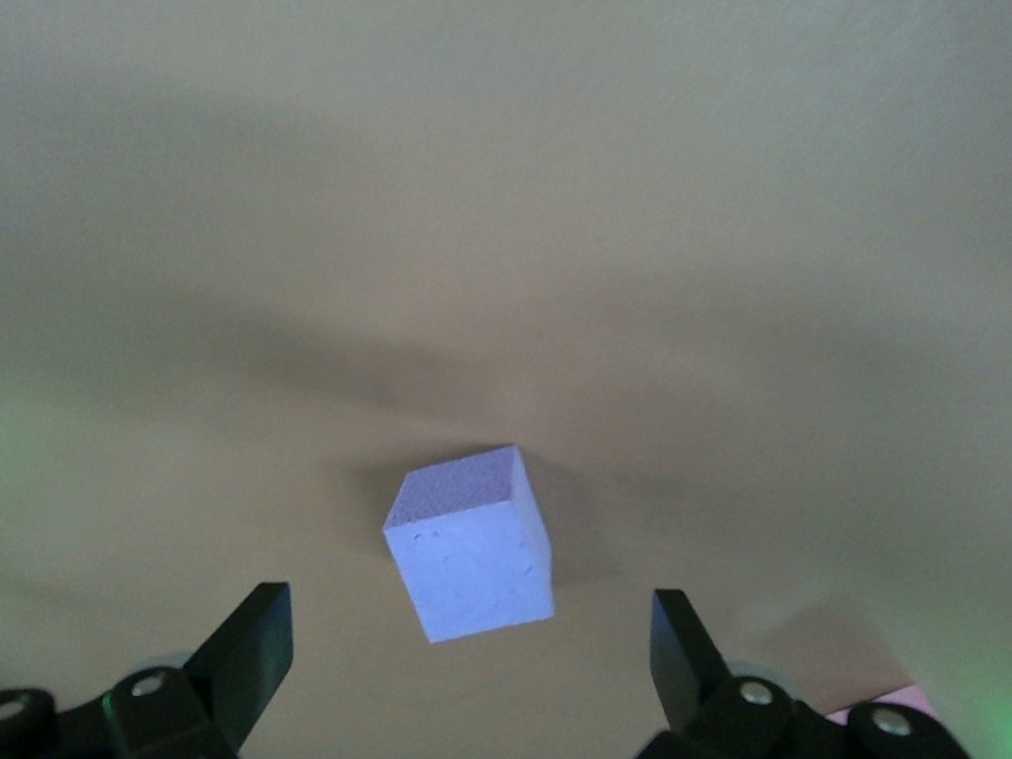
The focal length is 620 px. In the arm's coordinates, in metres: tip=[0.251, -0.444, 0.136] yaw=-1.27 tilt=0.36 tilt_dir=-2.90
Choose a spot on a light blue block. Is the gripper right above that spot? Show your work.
Light blue block: pixel (465, 533)
Going straight down, the gripper lands at: (495, 384)
Error right in the image ≈ -0.011 m
Error up in the image ≈ -0.043 m
Image right, in the arm's axes = (cos(yaw), sin(yaw)) = (cos(-1.27), sin(-1.27)) = (0.296, -0.955)
Image up, in the arm's axes = (-sin(yaw), cos(yaw)) = (0.955, 0.296)
Move = error right * image right + error up * image up = -0.011 * (0.296, -0.955) + (-0.043) * (0.955, 0.296) = (-0.044, -0.002) m
New position = tip + move = (0.251, -0.444) + (-0.044, -0.002) = (0.207, -0.446) m
Length of the move = sqrt((-0.044)^2 + (-0.002)^2) = 0.044 m
Lined up (within 0.02 m)? 0.044 >= 0.02, so no
